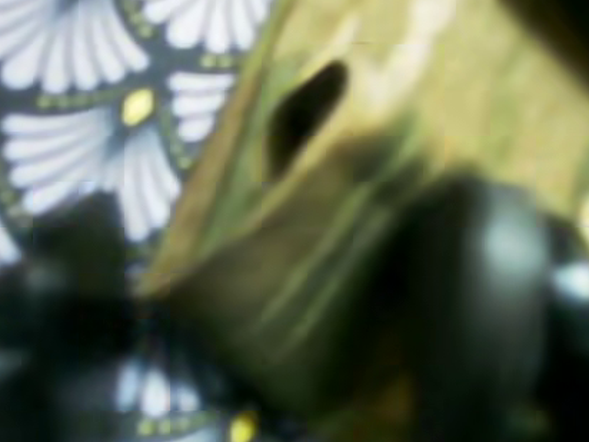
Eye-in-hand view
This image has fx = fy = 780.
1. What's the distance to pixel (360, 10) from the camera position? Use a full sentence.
The image puts pixel (360, 10) at a depth of 13.9cm.
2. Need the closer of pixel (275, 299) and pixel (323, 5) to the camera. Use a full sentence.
Of pixel (275, 299) and pixel (323, 5), nearest the camera position is pixel (275, 299).
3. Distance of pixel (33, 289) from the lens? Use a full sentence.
Pixel (33, 289) appears at a camera distance of 8.8cm.
